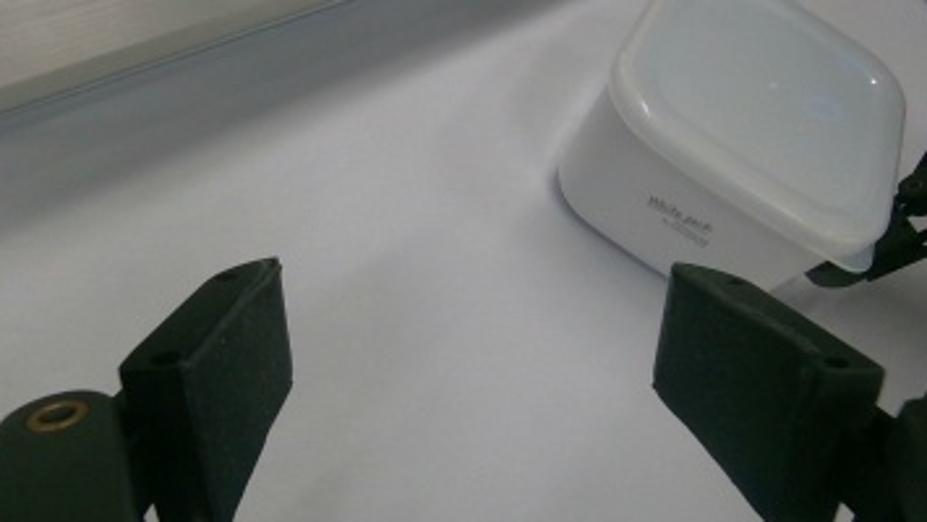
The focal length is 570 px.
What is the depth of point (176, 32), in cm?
21.9
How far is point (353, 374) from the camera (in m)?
0.193
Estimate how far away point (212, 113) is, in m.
0.224
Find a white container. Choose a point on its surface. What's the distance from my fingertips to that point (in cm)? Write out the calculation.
Where the fingertips would meet: at (461, 288), depth ~ 10.8 cm
White container: at (729, 160), depth ~ 19.3 cm
Forward = object depth - fingertip depth = 19.3 - 10.8 = 8.5 cm
Right of the fingertips ~ 9.6 cm
Down from the fingertips ~ -4.8 cm
Straight-line distance = sqrt(forward**2 + right**2 + down**2) = sqrt(8.5**2 + 9.6**2 + (-4.8)**2) = 13.7 cm
